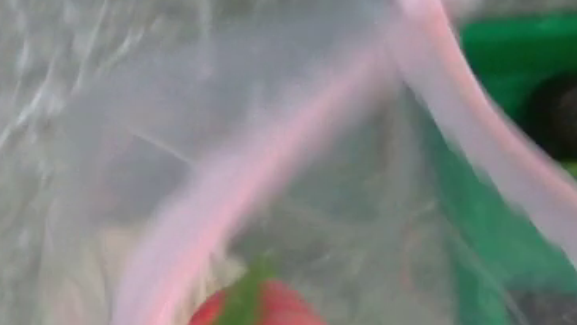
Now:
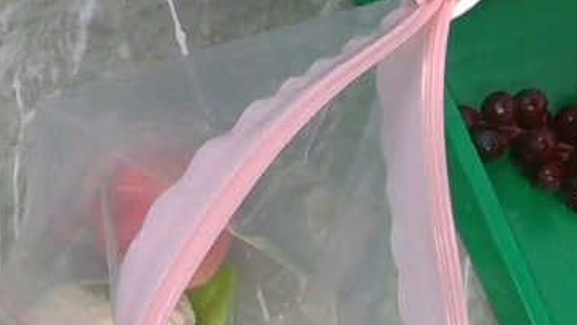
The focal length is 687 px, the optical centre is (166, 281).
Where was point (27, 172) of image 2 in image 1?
[85, 242]
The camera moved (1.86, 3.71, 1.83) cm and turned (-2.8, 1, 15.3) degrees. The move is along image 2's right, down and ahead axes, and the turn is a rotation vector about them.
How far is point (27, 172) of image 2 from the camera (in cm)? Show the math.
In image 1: (85, 242)
Lens distortion: small
Without the rotation = (85, 242) rotated by (2.8, -1, -15.3) degrees = (61, 233)
Disparity in y = 233 - 172 = 61 px
Pixels from centre = 233 - 281 = -48 px
Depth = (focal length * move down - pixels from centre * move ahead) / disparity = (687 * 3.71 - (-48) * 1.83) / 61 = (2548.77 - (-87.84)) / 61 = 2636.61 / 61 = 43.2 cm
